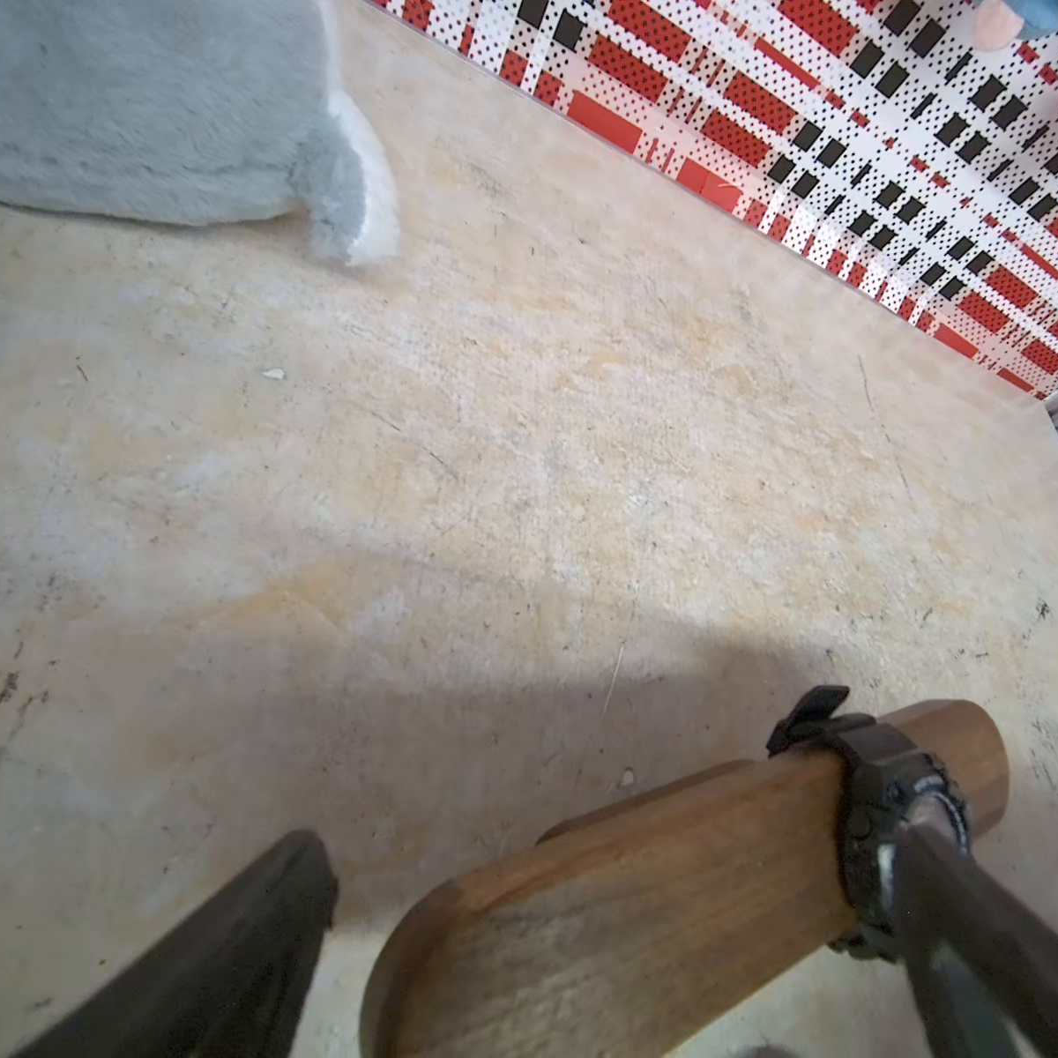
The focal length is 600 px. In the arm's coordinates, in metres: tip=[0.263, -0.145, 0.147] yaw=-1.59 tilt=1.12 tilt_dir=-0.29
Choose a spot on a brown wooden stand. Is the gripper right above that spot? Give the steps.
Brown wooden stand: pixel (594, 945)
Spot straight below the gripper: (494, 883)
Gap right in the image ≈ 0.026 m
Gap up in the image ≈ -0.010 m
Image right, in the arm's axes = (cos(yaw), sin(yaw)) = (cos(-1.59), sin(-1.59)) = (-0.019, -1.000)
Image up, in the arm's axes = (-sin(yaw), cos(yaw)) = (1.000, -0.019)
Move = gap right · image right + gap up · image up = 0.026 · (-0.019, -1.000) + (-0.010) · (1.000, -0.019) = (-0.010, -0.026) m
Goal = tip + move = (0.263, -0.145) + (-0.010, -0.026) = (0.253, -0.171) m
Distance to move = √((-0.010)² + (-0.026)²) = 0.028 m
Lined up (within 0.02 m)? 0.028 ≥ 0.02, so no
